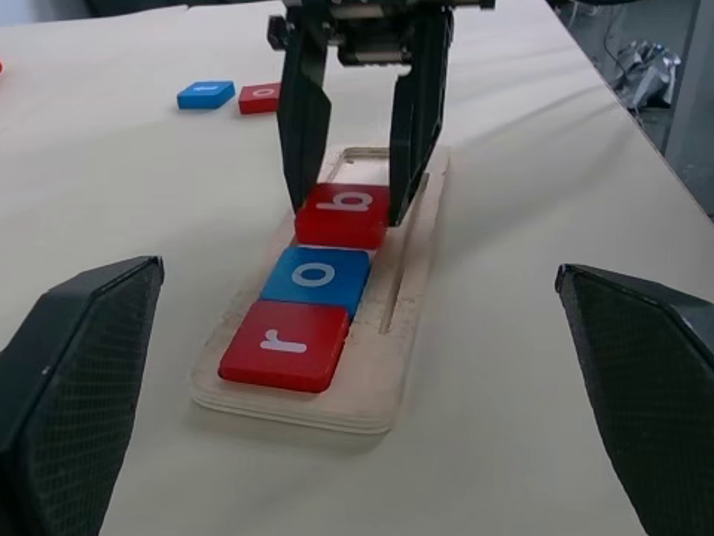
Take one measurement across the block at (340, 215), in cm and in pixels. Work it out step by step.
Physical size ≈ 3.3 cm
Edge pixels: (298, 213), (387, 218)
Apparent size = √((387 − 298)² + (218 − 213)²) = 89 px
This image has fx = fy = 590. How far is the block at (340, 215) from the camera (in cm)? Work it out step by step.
Distance = focal length × physical size / apparent size = 590 × 3.3 / 89 = 21.9 cm
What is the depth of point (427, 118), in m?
0.206
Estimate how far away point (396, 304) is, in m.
0.183
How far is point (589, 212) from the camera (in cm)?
23.3
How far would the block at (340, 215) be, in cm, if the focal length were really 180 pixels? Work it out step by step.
Distance = focal length × physical size / apparent size = 180 × 3.3 / 89 = 6.7 cm
